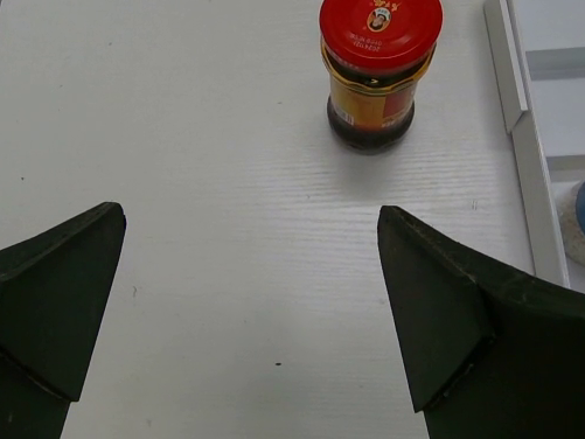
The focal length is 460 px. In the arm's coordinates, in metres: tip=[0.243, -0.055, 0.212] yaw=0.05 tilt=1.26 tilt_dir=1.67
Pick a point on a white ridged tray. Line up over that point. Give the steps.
White ridged tray: pixel (565, 9)
Going straight down, the gripper lands at: (294, 284)
Error right in the picture ~ 0.225 m
Error up in the picture ~ 0.212 m
Picture right, in the arm's axes = (cos(yaw), sin(yaw)) = (cos(0.05), sin(0.05)) = (0.999, 0.050)
Picture up, in the arm's axes = (-sin(yaw), cos(yaw)) = (-0.050, 0.999)
Move = error right * picture right + error up * picture up = 0.225 * (0.999, 0.050) + 0.212 * (-0.050, 0.999) = (0.214, 0.223) m
Goal = tip + move = (0.243, -0.055) + (0.214, 0.223) = (0.457, 0.168) m
Length of the move = sqrt(0.214**2 + 0.223**2) = 0.309 m
Already lined up (within 0.02 m)? 0.309 >= 0.02, so no
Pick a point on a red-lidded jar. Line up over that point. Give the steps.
Red-lidded jar: pixel (381, 15)
Going straight down, the gripper lands at: (294, 284)
Error right in the picture ~ 0.059 m
Error up in the picture ~ 0.124 m
Picture right, in the arm's axes = (cos(yaw), sin(yaw)) = (cos(0.05), sin(0.05)) = (0.999, 0.050)
Picture up, in the arm's axes = (-sin(yaw), cos(yaw)) = (-0.050, 0.999)
Move = error right * picture right + error up * picture up = 0.059 * (0.999, 0.050) + 0.124 * (-0.050, 0.999) = (0.053, 0.127) m
Goal = tip + move = (0.243, -0.055) + (0.053, 0.127) = (0.296, 0.072) m
Length of the move = sqrt(0.053**2 + 0.127**2) = 0.138 m
Already lined up (within 0.02 m)? 0.138 >= 0.02, so no
